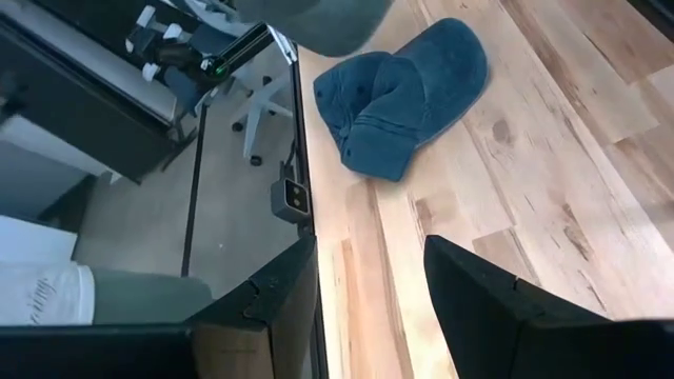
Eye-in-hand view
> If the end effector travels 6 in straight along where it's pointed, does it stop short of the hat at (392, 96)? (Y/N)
Y
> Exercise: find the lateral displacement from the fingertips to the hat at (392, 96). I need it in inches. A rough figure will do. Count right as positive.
2
